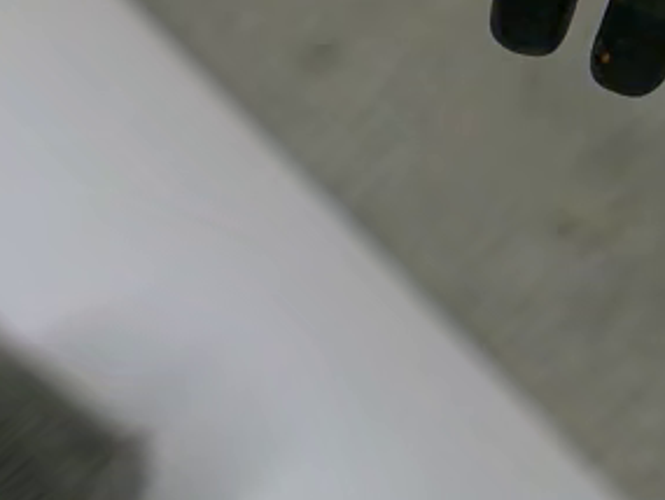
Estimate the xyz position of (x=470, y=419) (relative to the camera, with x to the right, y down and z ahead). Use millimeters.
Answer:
(83, 103, 565)

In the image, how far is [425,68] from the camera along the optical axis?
0.63 metres

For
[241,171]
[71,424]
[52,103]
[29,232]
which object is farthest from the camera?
[241,171]

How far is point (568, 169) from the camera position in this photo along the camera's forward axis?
24.38 inches

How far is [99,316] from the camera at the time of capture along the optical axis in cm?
36.6

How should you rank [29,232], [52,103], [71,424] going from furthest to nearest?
[52,103]
[29,232]
[71,424]

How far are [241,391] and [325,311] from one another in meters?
0.13

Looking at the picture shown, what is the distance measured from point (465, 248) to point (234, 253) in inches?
8.29

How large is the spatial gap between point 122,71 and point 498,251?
0.912ft

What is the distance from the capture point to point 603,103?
60.5 centimetres

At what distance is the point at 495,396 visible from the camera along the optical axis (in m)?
0.63

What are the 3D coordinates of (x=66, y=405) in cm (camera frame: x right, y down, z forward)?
(-9.3, 5.4, 31.4)

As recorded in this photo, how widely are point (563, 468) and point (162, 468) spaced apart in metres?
0.38

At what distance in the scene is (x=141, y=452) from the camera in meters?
0.32

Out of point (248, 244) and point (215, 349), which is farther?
point (248, 244)

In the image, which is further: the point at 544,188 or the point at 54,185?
the point at 544,188

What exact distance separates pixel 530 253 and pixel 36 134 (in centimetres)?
34.7

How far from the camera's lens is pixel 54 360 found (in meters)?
0.33

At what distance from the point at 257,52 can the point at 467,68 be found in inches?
5.78

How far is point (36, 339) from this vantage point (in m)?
0.33

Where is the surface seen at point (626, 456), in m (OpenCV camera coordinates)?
(0.204, 0.145, 0.653)

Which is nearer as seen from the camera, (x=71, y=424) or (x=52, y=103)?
(x=71, y=424)

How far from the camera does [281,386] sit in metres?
0.43
